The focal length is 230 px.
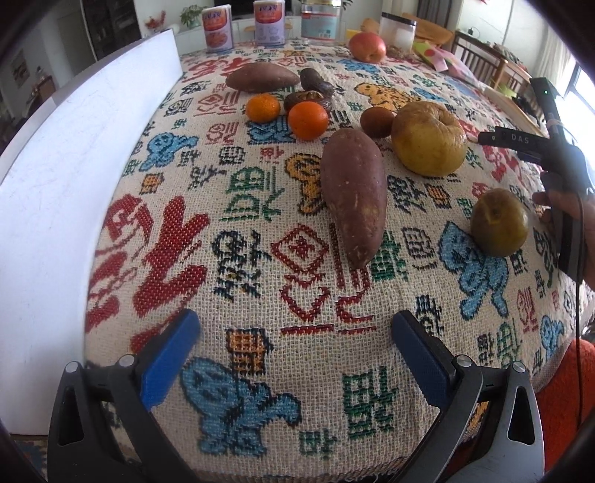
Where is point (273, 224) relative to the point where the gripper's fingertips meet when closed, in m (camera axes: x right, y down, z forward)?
(-0.012, -0.048, 0.007)

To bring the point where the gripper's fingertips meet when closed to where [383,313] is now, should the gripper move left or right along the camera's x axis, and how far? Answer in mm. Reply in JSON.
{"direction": "right", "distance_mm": 47}

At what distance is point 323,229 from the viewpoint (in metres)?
0.14

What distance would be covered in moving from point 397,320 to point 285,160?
0.434ft

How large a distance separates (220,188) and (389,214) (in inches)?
4.57

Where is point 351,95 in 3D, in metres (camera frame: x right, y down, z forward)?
(0.068, -0.180, 0.225)

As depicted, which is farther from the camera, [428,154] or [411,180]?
[411,180]

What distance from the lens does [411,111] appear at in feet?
0.42

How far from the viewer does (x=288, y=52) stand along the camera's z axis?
32.2cm

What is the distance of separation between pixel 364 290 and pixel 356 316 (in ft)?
0.05

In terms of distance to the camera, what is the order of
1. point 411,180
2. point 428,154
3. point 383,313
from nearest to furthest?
point 383,313
point 428,154
point 411,180

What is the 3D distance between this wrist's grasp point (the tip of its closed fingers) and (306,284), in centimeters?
1.9

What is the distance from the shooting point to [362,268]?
123mm

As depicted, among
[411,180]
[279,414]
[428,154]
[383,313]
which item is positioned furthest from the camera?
[411,180]

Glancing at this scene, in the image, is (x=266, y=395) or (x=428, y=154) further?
(x=428, y=154)

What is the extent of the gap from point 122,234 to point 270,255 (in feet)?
0.37

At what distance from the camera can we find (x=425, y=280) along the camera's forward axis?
0.390 feet

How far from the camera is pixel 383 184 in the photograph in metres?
0.12

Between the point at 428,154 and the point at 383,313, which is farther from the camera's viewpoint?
the point at 428,154

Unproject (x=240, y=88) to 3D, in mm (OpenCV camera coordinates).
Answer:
(-62, -177, 210)

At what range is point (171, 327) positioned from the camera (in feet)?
0.28

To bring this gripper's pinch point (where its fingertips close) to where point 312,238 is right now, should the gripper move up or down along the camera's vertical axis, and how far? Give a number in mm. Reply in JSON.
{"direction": "up", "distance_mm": 39}

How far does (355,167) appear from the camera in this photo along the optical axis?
11.4 centimetres

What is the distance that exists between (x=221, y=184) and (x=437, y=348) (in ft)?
0.52

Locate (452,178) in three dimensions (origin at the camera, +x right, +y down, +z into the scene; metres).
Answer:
(0.140, -0.060, 0.162)

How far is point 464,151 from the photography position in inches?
4.90

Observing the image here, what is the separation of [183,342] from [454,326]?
0.14 metres
